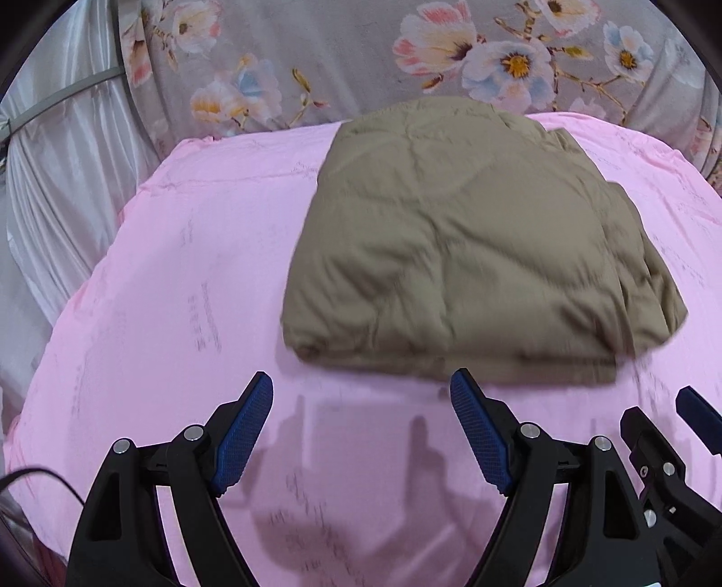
[INFO] the spot at x=280, y=430 camera depth (inches): 6.0
[INFO] the folded jacket at x=474, y=230 distance from the pink sheet at x=190, y=289 (inches): 11.1
[INFO] the pink sheet at x=190, y=289 depth (from camera) (inches): 10.4
[INFO] measured depth of the spot at x=448, y=160 (inches): 5.7
